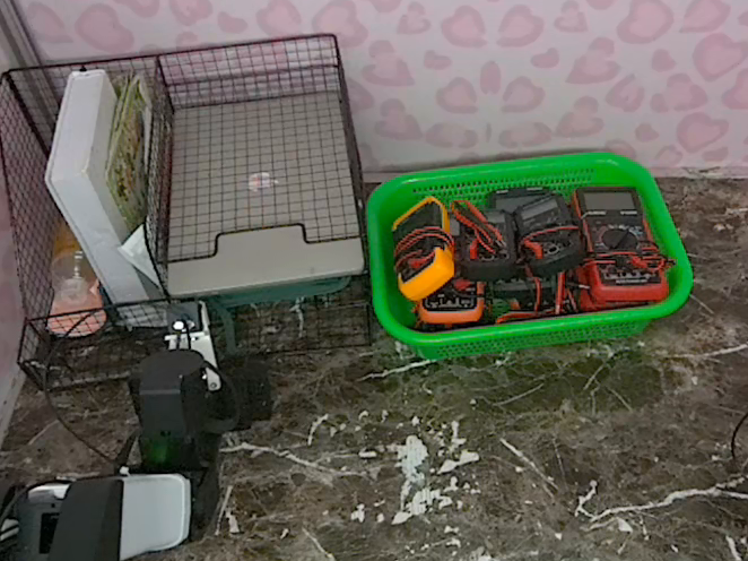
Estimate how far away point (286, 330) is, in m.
1.067
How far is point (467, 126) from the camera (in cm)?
121.0
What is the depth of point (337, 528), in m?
0.905
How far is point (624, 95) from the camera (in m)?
1.171
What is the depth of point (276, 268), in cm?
92.3
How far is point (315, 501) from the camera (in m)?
0.925
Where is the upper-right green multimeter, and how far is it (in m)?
(532, 232), 1.003 m
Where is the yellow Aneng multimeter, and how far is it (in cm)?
(424, 242), 97.4 cm
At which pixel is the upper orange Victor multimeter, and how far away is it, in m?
(459, 304), 0.990 m
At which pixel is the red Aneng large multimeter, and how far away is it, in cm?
(617, 260), 99.4 cm
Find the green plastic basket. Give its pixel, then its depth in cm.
(469, 258), 97.1 cm
